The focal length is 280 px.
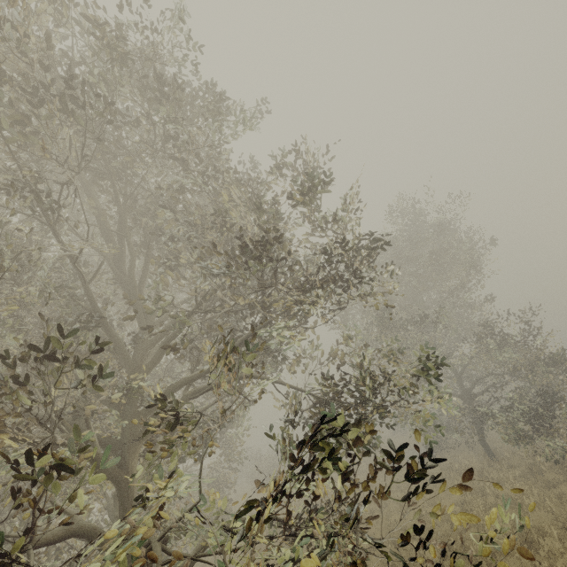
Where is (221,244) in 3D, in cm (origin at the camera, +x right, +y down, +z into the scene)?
(-156, -98, 720)

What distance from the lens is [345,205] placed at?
653 cm

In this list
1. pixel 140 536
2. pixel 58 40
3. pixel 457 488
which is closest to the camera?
pixel 140 536

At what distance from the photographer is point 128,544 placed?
2.26 metres

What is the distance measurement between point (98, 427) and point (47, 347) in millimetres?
3556

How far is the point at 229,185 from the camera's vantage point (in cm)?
727

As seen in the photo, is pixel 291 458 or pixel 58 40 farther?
pixel 58 40

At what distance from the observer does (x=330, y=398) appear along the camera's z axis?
7652 millimetres

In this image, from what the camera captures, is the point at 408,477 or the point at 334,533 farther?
the point at 334,533

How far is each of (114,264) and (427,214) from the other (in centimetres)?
1805

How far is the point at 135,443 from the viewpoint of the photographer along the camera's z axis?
5.85 meters

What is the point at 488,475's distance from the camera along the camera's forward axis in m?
13.5

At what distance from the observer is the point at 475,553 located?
8.24 meters

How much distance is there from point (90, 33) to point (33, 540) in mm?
7838

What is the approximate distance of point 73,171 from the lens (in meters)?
5.29

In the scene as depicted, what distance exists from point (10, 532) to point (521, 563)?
12.6 meters

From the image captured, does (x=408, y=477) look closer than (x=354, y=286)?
Yes

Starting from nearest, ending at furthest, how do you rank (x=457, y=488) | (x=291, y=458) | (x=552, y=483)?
(x=457, y=488), (x=291, y=458), (x=552, y=483)

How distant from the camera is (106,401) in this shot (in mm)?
6238

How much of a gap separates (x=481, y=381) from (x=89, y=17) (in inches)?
971

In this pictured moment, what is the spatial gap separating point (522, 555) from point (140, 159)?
29.3 feet

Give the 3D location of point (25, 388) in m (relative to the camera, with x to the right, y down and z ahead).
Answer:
(-3.21, 1.30, 3.52)

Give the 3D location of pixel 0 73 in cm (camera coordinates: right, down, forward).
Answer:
(-445, -330, 446)
